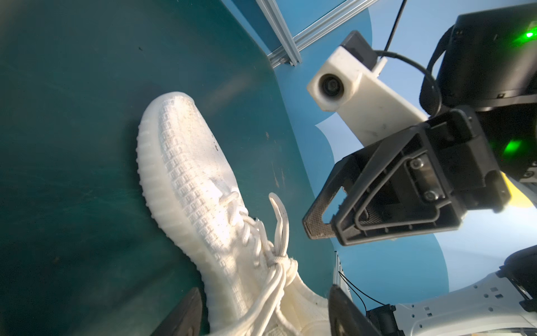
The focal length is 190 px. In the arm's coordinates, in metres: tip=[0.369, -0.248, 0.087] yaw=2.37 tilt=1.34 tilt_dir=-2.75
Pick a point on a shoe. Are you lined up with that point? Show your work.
Shoe: pixel (260, 299)
Where the gripper would land, going straight down: (165, 304)
Offset right in the image ≈ 0.034 m
Offset up in the image ≈ 0.002 m
Image right, in the arm's axes = (cos(yaw), sin(yaw)) = (cos(2.37), sin(2.37)) = (-0.717, 0.697)
Image up, in the arm's axes = (-sin(yaw), cos(yaw)) = (-0.697, -0.717)
Move = offset right * image right + offset up * image up = 0.034 * (-0.717, 0.697) + 0.002 * (-0.697, -0.717) = (-0.026, 0.022) m
New position = tip + move = (0.369, -0.248) + (-0.026, 0.022) = (0.343, -0.226) m
Length of the move = sqrt((-0.026)^2 + 0.022^2) = 0.034 m
Lined up (within 0.02 m)? 0.034 >= 0.02, so no
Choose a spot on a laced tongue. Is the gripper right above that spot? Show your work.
Laced tongue: pixel (282, 265)
Where the gripper would land, going straight down: (165, 304)
Offset right in the image ≈ 0.048 m
Offset up in the image ≈ 0.024 m
Image right, in the arm's axes = (cos(yaw), sin(yaw)) = (cos(2.37), sin(2.37)) = (-0.717, 0.697)
Image up, in the arm's axes = (-sin(yaw), cos(yaw)) = (-0.697, -0.717)
Move = offset right * image right + offset up * image up = 0.048 * (-0.717, 0.697) + 0.024 * (-0.697, -0.717) = (-0.051, 0.016) m
New position = tip + move = (0.369, -0.248) + (-0.051, 0.016) = (0.318, -0.232) m
Length of the move = sqrt((-0.051)^2 + 0.016^2) = 0.053 m
Lined up (within 0.02 m)? 0.053 >= 0.02, so no
